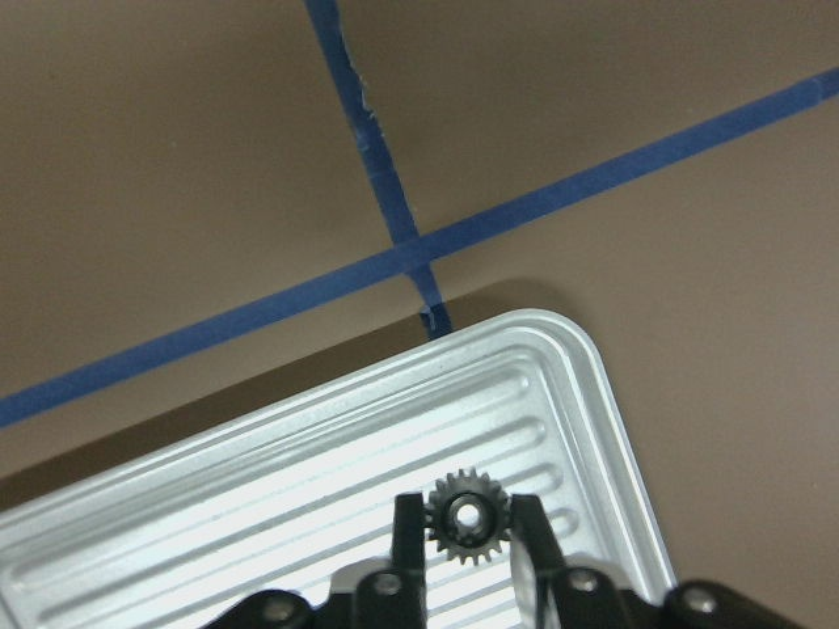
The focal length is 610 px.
> How far should the jaws open to grab the bearing gear (cm)? No need to be exact.
2
> depth from camera for the bearing gear
Report lengths in cm. No need to be exact.
15
> From the blue tape crossing at x=414, y=254, how far is the bearing gear at x=467, y=510 (cm)? No need to be exact.
10
